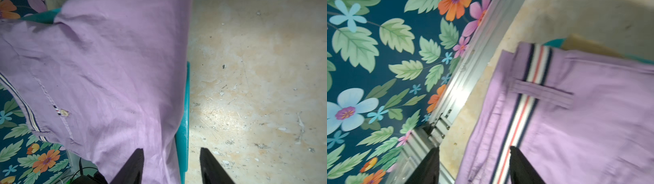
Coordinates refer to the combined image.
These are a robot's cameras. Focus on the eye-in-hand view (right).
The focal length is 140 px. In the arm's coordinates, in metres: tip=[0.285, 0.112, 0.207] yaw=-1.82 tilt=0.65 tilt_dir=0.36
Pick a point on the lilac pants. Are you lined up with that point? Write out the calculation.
Lilac pants: pixel (592, 123)
Going straight down, the gripper lands at: (501, 126)
Offset right in the image: about 0.086 m
Offset up in the image: about 0.011 m
Image right, in the arm's axes = (cos(yaw), sin(yaw)) = (cos(-1.82), sin(-1.82)) = (-0.247, -0.969)
Image up, in the arm's axes = (-sin(yaw), cos(yaw)) = (0.969, -0.247)
Move = offset right * image right + offset up * image up = 0.086 * (-0.247, -0.969) + 0.011 * (0.969, -0.247) = (-0.011, -0.086) m
Goal = tip + move = (0.285, 0.112) + (-0.011, -0.086) = (0.274, 0.026) m
Distance to move = sqrt((-0.011)^2 + (-0.086)^2) = 0.087 m
Lined up (within 0.02 m)? 0.087 >= 0.02, so no
